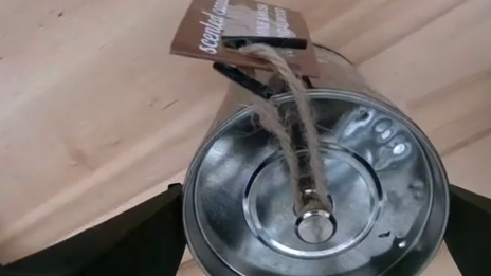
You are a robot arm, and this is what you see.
Q1. how far to strafe and how far to raise or lower to aim at the brown tag at (225, 14)
(in cm) Format: JSON Positive means right and down.
A1. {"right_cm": -2.8, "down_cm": -5.7}

Q2. What's the camera depth reading for the brown tag at (225, 14) (cm)? Format: JSON
A2. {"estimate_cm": 10.3}

